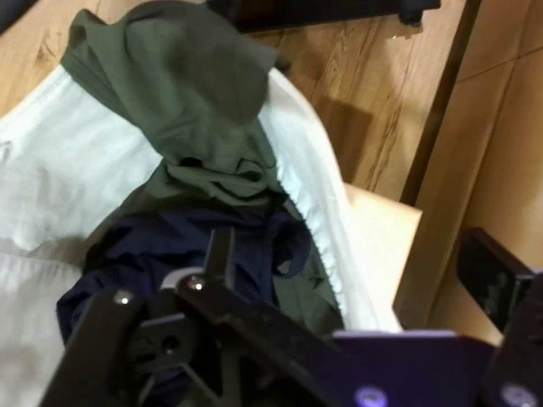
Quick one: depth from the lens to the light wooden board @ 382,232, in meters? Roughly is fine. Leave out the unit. 0.64
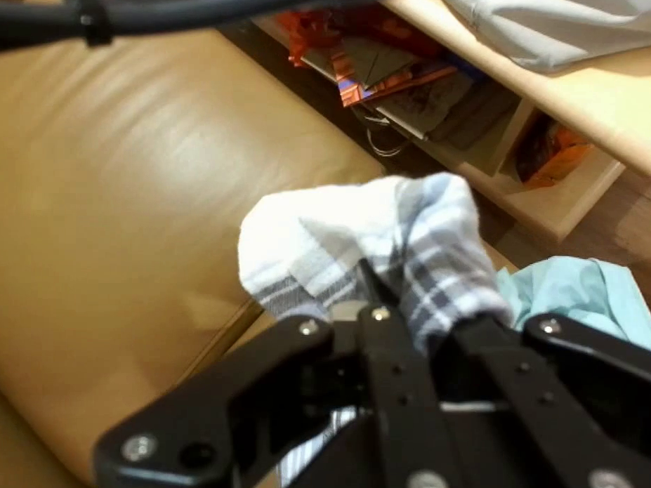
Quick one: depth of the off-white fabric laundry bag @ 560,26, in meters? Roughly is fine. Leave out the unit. 0.57
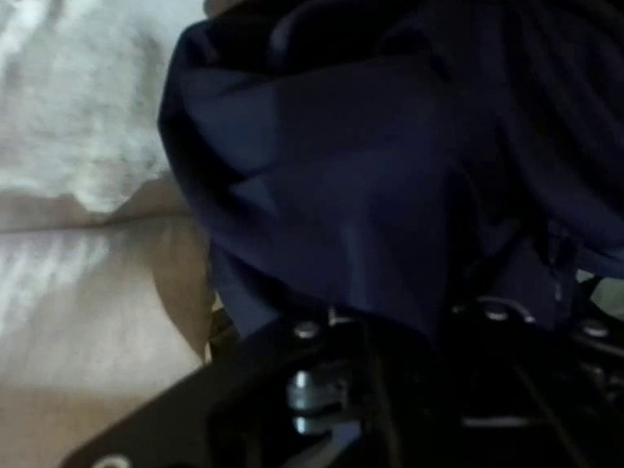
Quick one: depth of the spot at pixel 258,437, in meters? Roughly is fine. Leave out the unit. 0.11
